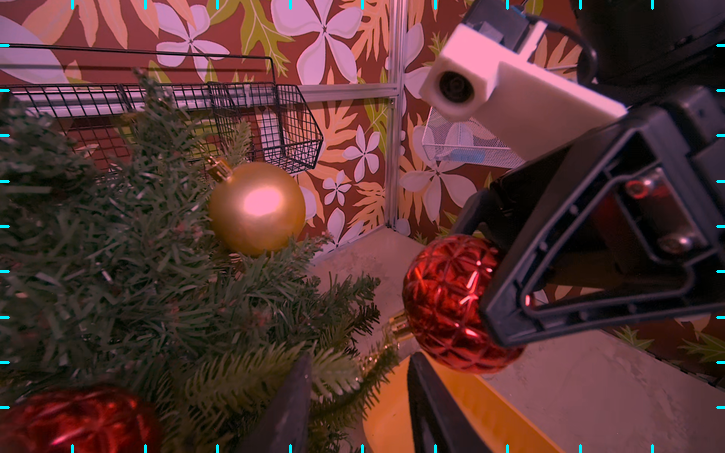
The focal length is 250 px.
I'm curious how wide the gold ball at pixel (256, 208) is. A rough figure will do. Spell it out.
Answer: Five centimetres.
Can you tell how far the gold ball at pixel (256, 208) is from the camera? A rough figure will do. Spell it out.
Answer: Fourteen centimetres.
